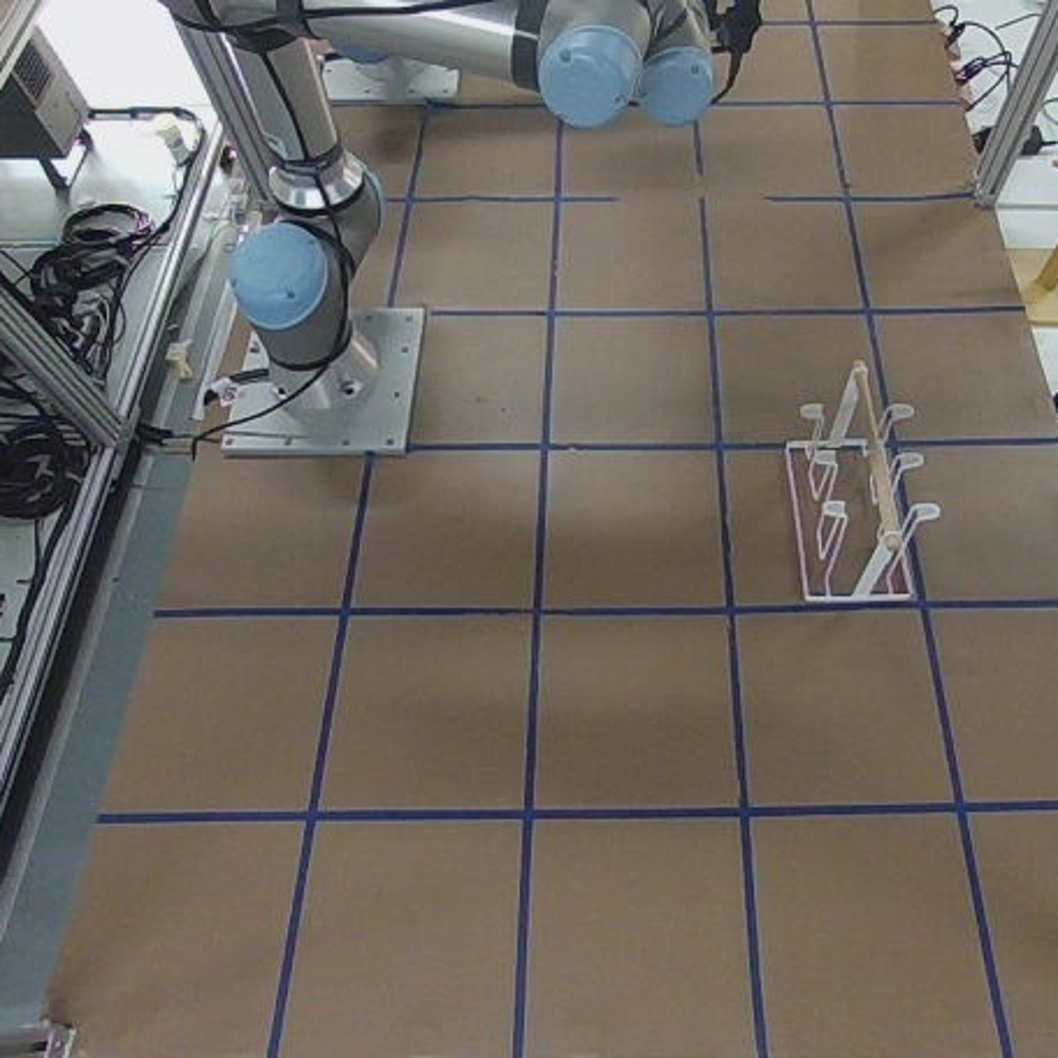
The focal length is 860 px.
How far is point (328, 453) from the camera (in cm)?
117.6
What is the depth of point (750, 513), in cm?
112.4
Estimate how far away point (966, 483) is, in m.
1.147
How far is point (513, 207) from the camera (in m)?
1.402
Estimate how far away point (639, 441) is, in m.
1.184
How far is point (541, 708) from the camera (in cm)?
100.2
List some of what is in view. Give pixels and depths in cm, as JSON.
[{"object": "white wire cup rack", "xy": [854, 523], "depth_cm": 111.1}]
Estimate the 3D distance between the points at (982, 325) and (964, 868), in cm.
76.2
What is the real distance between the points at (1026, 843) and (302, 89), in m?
1.143
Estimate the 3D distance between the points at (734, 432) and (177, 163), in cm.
205.6
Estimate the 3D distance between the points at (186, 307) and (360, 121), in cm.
109.6
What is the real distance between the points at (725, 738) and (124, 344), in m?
1.868
